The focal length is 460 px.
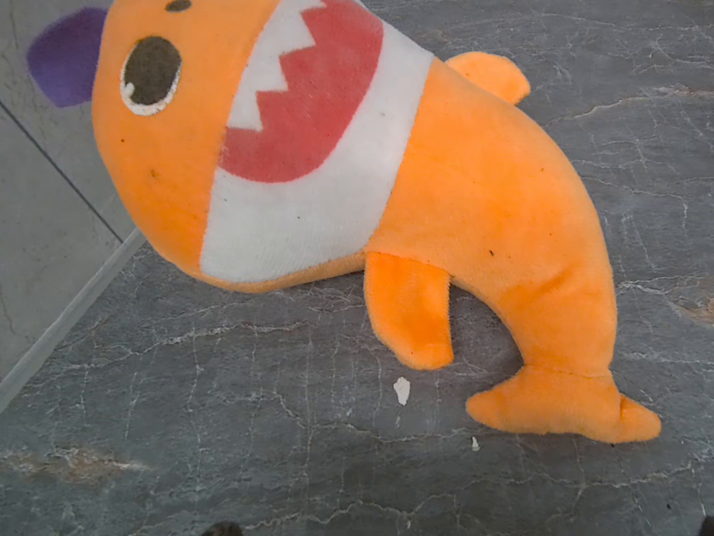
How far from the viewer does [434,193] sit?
6.01 inches

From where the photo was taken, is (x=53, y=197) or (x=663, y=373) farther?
(x=53, y=197)

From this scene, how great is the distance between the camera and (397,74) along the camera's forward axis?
0.16 meters

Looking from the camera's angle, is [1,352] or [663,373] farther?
[1,352]

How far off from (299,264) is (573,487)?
0.384ft

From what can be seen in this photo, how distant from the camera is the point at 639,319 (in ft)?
0.54

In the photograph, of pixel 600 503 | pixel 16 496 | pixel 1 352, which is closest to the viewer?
pixel 600 503

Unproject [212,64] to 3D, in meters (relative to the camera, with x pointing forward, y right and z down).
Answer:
(0.156, -0.040, -0.056)

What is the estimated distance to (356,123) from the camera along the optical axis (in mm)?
152

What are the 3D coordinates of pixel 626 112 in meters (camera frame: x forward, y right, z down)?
(0.241, 0.153, -0.084)

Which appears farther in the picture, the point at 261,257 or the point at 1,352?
the point at 1,352

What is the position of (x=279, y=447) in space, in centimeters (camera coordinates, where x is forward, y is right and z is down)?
(17.5, -2.6, 6.1)

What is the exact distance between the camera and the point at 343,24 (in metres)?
0.16

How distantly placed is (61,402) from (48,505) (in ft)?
0.13

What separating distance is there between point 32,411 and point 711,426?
25.5 cm

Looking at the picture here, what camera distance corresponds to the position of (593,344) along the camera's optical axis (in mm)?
137

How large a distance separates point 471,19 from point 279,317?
25.8 cm

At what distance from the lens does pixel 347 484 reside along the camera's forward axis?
160 mm

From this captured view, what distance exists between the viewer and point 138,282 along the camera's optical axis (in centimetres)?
24.4

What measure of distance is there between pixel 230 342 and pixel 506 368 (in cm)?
11.5

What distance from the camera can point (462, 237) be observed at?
15.5 centimetres

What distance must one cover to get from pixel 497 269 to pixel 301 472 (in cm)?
9.4

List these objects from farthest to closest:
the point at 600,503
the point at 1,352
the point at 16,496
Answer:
the point at 1,352
the point at 16,496
the point at 600,503
